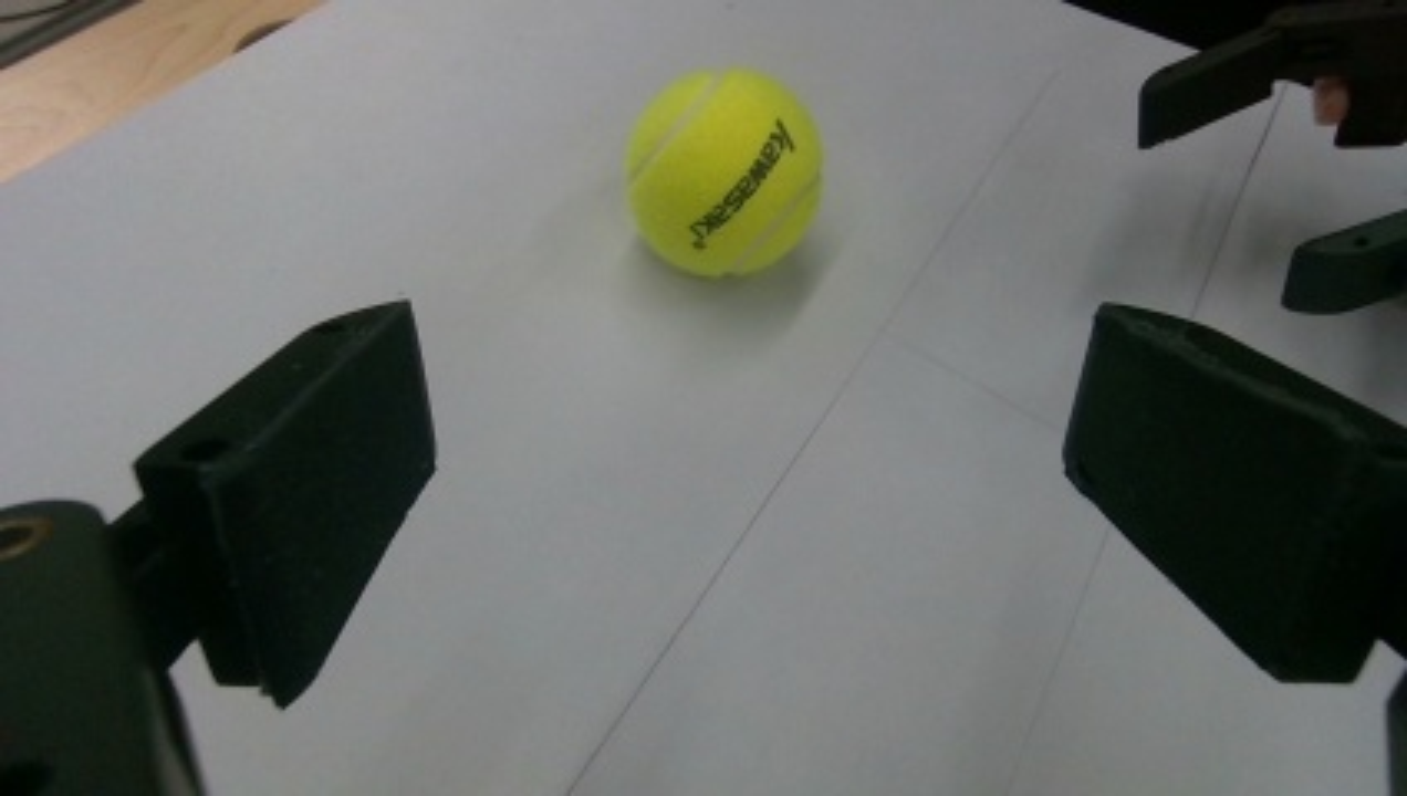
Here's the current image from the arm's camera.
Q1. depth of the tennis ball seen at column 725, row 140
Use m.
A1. About 0.211 metres

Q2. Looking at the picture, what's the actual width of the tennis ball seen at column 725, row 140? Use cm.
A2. About 6.1 centimetres

